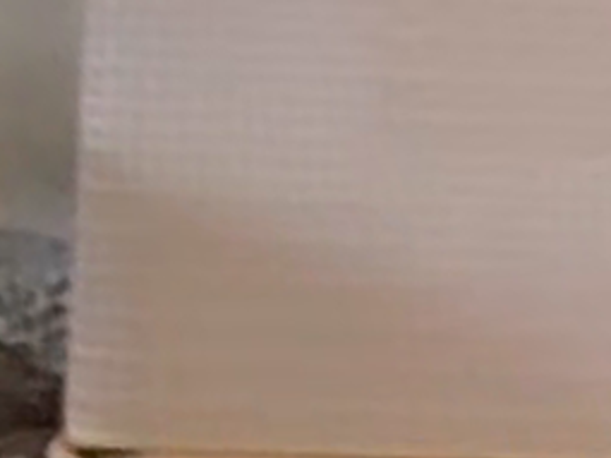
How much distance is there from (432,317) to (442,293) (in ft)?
0.05

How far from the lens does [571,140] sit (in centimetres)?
113.5

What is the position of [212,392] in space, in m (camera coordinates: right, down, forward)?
(-0.055, 0.095, 1.121)

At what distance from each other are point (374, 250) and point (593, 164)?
140mm

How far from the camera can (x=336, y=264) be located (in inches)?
44.45

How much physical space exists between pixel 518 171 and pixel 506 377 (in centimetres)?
12.1

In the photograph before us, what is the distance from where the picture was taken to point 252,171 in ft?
3.74

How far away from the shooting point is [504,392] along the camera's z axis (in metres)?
1.13

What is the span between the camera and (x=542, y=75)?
1.14 m

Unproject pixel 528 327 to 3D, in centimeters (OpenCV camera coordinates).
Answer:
(13.1, 5.7, 112.6)

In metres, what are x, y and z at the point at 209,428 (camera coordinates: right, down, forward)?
(-0.056, 0.116, 1.119)

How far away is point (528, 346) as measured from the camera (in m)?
1.13

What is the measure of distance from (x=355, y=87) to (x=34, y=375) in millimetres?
294

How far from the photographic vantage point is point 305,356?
1124 millimetres

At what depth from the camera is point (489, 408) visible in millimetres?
1131

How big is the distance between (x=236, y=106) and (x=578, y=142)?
20.5 centimetres

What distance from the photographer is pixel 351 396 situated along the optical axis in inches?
44.24

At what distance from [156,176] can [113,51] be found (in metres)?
0.08
